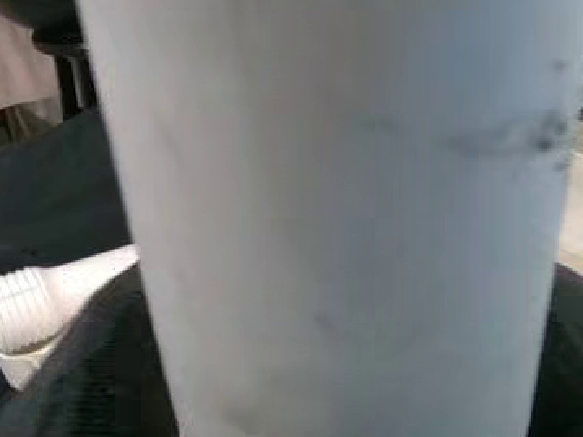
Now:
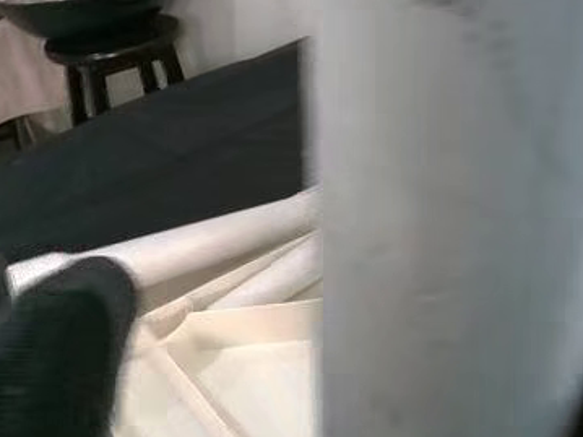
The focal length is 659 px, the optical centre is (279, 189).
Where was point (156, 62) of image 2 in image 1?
hidden
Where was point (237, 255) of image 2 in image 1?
hidden
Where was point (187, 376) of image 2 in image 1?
hidden
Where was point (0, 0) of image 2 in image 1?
out of view
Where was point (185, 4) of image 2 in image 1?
out of view
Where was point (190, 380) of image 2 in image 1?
hidden
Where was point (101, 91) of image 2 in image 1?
[91, 82]
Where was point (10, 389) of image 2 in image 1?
on the gripper
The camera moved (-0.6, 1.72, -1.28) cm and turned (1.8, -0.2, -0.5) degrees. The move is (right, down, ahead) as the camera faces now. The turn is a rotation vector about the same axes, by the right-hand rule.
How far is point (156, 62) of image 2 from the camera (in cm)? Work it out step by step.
Same point in image 1: hidden, so can't triangulate
Depth ~ 111.4 cm
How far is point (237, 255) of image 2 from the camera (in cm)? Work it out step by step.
Same point in image 1: hidden, so can't triangulate
Depth ~ 44.5 cm
